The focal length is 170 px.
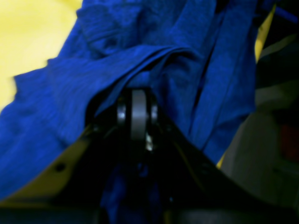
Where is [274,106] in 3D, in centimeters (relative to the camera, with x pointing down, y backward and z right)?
(-4.2, -138.1, 96.6)

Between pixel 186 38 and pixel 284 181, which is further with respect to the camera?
pixel 284 181

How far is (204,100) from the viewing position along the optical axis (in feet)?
0.49

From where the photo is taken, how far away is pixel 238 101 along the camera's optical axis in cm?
16.8

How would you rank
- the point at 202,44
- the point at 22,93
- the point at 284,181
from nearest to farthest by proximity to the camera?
the point at 22,93 → the point at 202,44 → the point at 284,181

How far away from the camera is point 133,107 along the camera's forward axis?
9.3cm

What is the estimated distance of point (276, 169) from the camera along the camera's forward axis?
1296mm

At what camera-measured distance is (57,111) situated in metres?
0.11

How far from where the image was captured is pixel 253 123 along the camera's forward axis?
128.4 cm

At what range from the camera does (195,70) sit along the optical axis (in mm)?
145

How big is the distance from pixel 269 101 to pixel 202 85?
1500 millimetres

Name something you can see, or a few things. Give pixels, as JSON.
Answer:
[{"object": "T-shirt", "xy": [65, 93]}]

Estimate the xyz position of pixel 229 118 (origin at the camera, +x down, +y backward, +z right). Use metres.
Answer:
(0.006, -0.161, 0.073)

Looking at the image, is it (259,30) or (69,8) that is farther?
(259,30)

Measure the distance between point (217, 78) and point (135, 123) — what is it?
105mm

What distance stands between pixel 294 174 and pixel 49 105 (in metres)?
1.72

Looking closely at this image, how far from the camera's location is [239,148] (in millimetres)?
1206

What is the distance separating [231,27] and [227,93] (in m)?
0.07
